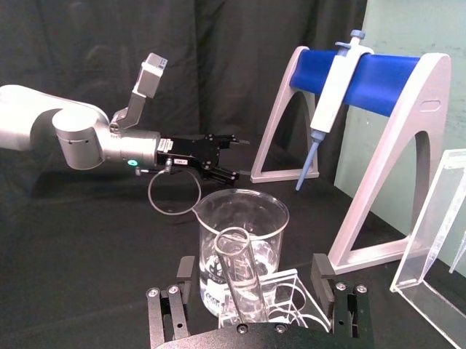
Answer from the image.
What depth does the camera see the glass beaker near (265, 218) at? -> It's roughly 32.5 cm from the lens.
